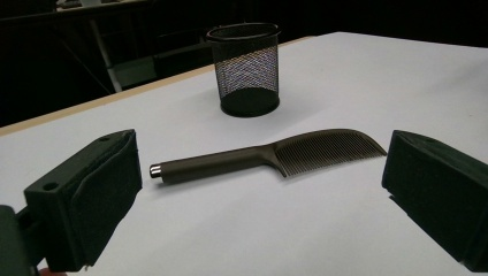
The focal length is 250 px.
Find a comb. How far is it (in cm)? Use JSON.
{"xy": [312, 151], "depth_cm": 24.2}
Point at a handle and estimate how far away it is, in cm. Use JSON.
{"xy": [196, 168], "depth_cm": 22.6}
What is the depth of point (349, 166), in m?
0.229
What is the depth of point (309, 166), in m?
0.227
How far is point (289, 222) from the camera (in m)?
0.185
